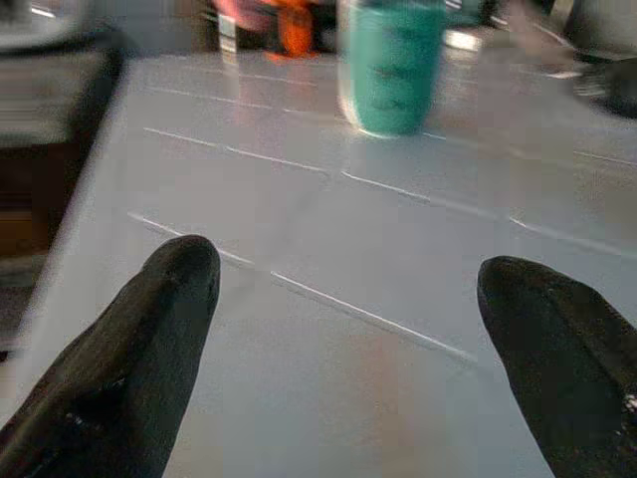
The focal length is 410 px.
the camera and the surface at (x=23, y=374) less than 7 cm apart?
No.
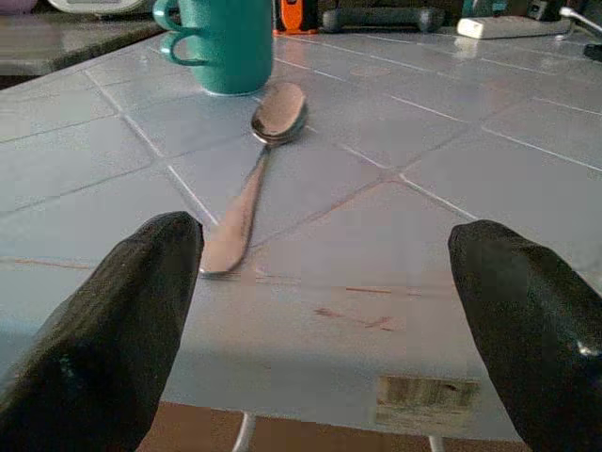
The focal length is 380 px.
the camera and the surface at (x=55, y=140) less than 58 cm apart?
Yes.
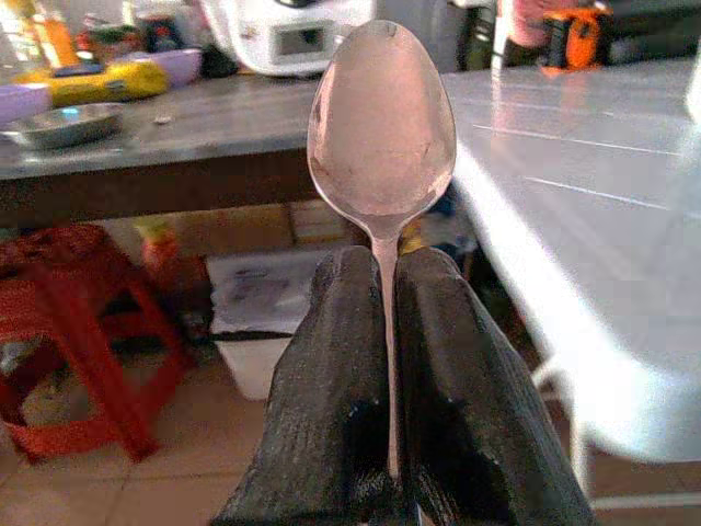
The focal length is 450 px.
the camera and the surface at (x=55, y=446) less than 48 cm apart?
No.
